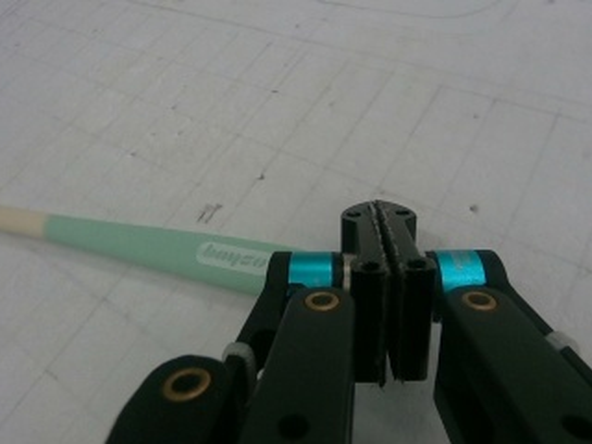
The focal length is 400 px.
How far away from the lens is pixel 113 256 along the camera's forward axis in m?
0.138

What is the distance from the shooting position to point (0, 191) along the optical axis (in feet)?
0.559

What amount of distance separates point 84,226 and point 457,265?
0.415 feet

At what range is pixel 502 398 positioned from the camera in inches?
1.91

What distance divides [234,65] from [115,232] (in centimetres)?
8.5

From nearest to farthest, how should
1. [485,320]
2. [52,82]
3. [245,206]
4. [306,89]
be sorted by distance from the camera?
[485,320] → [245,206] → [306,89] → [52,82]

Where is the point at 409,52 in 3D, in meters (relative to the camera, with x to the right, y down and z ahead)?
(0.044, -0.065, 0.151)

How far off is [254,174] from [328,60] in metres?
0.059

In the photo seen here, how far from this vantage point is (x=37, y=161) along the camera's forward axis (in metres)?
0.175

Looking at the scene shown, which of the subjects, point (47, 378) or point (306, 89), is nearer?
point (47, 378)

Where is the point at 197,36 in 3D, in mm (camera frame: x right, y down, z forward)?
(-46, -87, 192)

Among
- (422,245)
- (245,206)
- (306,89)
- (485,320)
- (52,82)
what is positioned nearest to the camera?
(485,320)

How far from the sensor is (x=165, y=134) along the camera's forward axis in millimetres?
163

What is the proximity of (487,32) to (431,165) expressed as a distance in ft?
0.217

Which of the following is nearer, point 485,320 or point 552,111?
point 485,320

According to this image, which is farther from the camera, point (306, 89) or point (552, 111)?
point (306, 89)

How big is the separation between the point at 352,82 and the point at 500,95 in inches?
2.08

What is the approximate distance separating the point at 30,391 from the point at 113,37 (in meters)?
0.167

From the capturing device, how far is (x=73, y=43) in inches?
8.55

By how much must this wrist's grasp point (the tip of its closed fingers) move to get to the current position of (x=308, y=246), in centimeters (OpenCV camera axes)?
(-1.5, 0.1, 1.0)

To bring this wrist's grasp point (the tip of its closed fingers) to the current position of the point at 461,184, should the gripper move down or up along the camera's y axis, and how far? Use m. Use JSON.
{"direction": "up", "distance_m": 0.018}

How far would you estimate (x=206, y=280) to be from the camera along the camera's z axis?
0.123 m

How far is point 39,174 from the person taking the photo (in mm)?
170

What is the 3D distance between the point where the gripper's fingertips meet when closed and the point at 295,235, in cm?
2.3

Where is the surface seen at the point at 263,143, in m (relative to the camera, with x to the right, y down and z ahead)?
(-0.011, -0.028, 0.147)

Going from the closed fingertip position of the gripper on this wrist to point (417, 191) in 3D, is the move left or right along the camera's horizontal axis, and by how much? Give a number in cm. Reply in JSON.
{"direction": "right", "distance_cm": 1.8}

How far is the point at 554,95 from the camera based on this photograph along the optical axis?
0.408 feet
